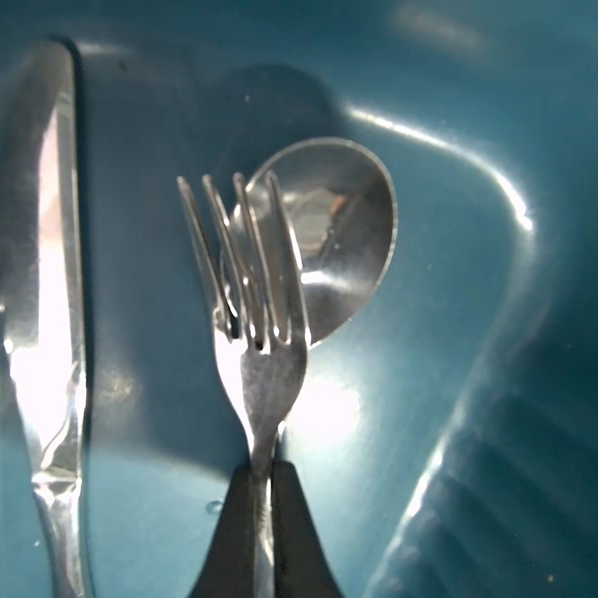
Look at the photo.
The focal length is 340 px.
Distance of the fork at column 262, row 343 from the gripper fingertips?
Roughly 43 millimeters
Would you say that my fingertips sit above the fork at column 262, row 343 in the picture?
No
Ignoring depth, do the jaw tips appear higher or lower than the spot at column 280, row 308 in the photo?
Lower
